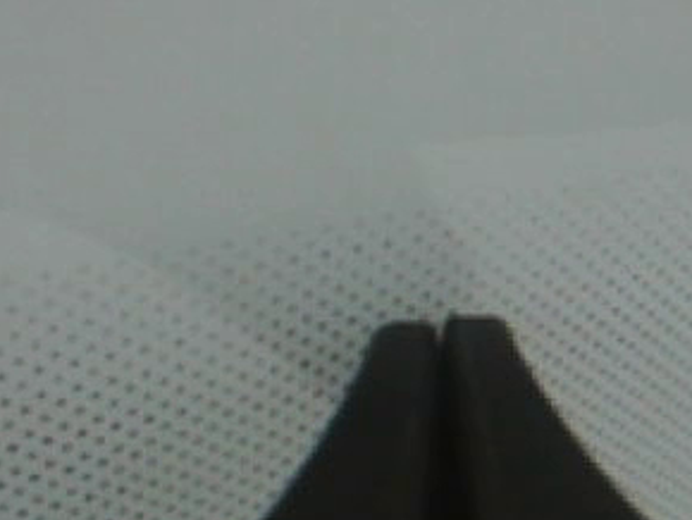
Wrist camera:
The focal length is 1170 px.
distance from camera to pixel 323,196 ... 0.119m
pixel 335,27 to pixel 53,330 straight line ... 0.040m
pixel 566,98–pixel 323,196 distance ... 0.027m
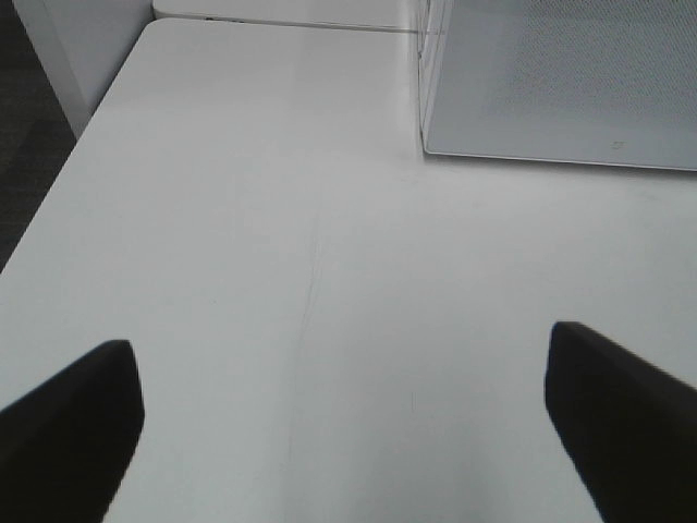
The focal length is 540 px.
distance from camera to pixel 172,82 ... 0.623m
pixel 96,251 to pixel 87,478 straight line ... 0.400m
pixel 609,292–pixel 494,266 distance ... 0.092m
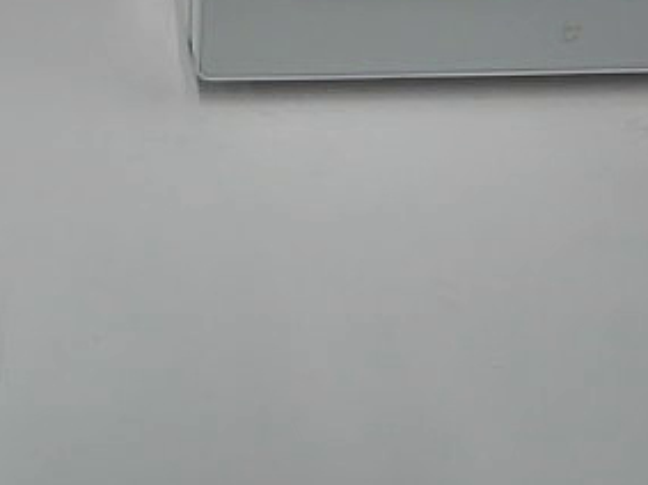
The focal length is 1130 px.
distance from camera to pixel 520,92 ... 0.575m
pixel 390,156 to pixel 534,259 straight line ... 0.084m
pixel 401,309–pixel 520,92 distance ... 0.158m
